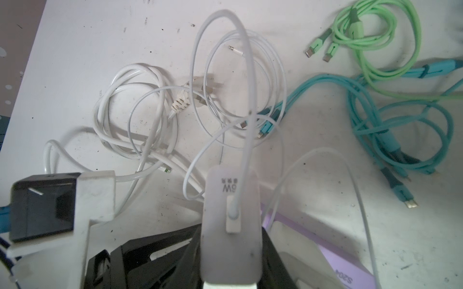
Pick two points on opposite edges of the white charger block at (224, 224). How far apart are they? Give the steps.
Actual size ≈ 2.9 cm
Opposite edges: (202, 224), (260, 225)
Size in pixels = sqrt((260 - 202)^2 + (225 - 224)^2) = 58 px
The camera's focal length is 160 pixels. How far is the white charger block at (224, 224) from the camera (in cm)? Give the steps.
Distance from the camera = focal length * actual size / size in pixels = 160 * 2.9 / 58 = 8.0 cm
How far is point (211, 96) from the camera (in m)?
0.222
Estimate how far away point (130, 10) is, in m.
0.271
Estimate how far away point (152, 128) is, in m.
0.230
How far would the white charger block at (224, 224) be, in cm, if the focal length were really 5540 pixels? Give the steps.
Distance from the camera = focal length * actual size / size in pixels = 5540 * 2.9 / 58 = 277.0 cm
